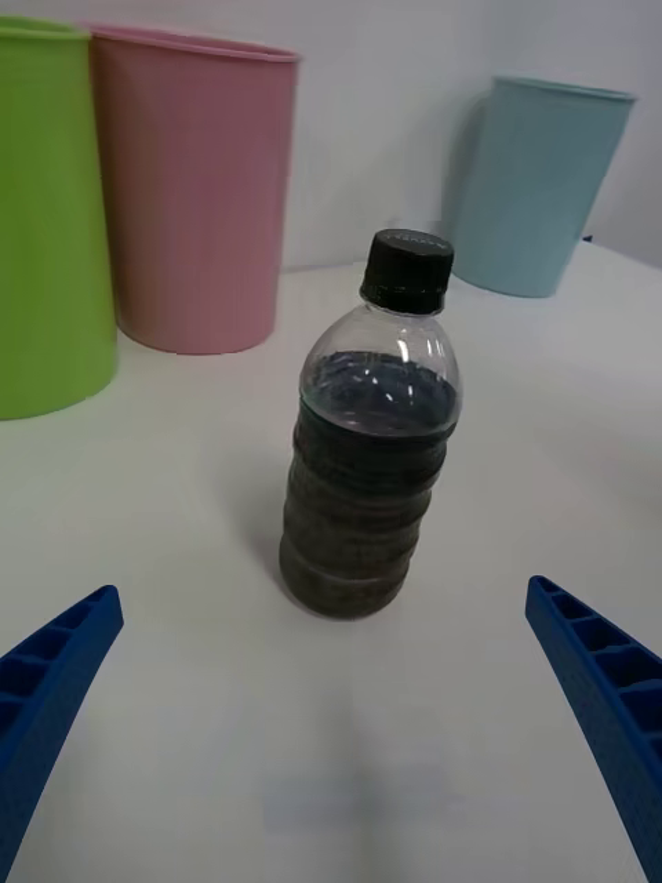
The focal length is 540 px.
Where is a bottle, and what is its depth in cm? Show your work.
Location: (378, 409)
Endpoints: (300, 415), (450, 433)
Size in pixels = sqrt((450 - 300)^2 + (433 - 415)^2) = 151 px
Physical size ≈ 6.2 cm
Distance = focal length * physical size / size in pixels = 540 * 6.2 / 151 = 22.2 cm
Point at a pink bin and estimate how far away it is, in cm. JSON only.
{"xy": [196, 160], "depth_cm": 37.4}
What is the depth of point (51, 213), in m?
0.316
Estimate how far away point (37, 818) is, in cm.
19.3
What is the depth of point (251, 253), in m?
0.435
